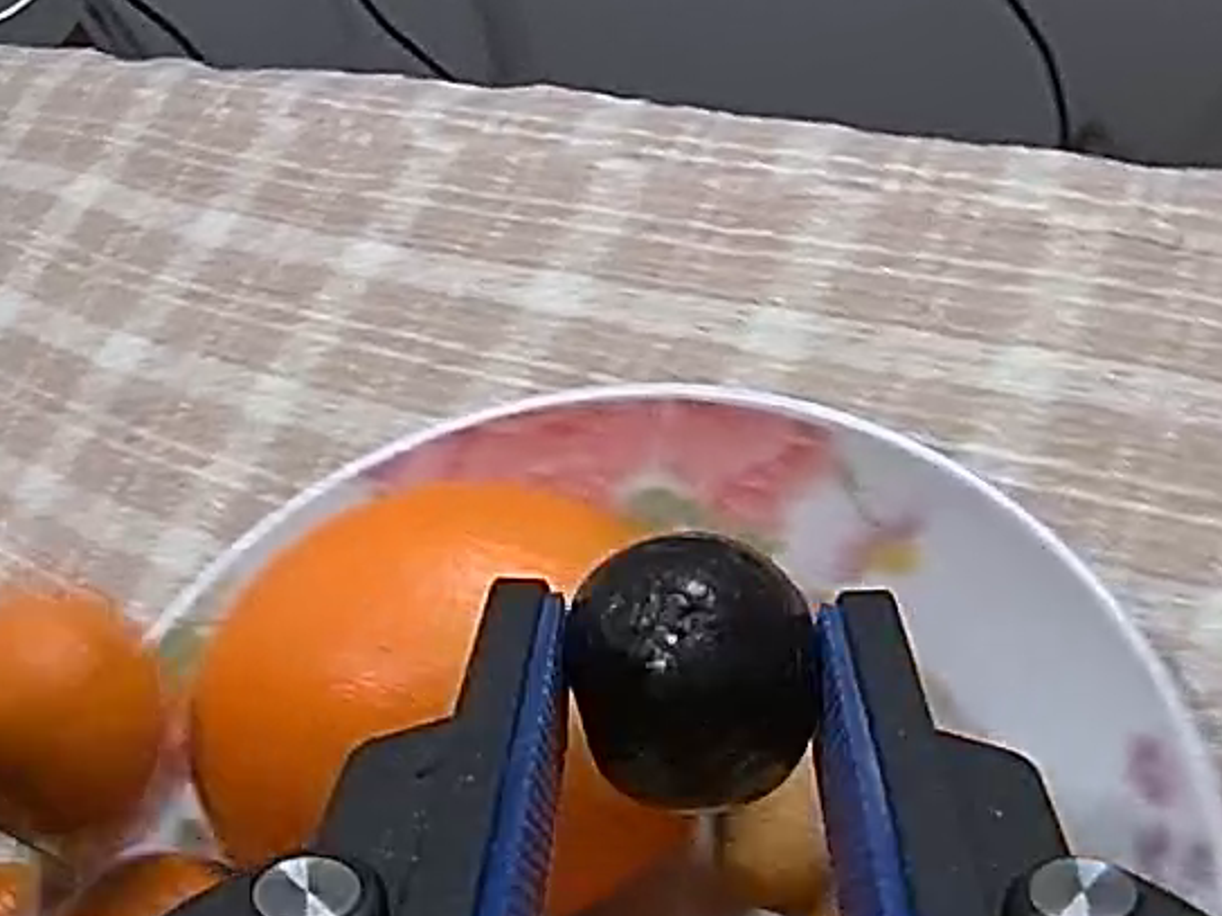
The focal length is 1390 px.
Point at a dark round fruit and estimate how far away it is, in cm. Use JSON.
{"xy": [683, 640], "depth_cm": 10.9}
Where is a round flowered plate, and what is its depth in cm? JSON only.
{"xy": [1031, 660], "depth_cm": 18.1}
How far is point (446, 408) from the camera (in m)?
0.27
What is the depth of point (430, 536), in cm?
17.3
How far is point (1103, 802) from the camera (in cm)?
16.7
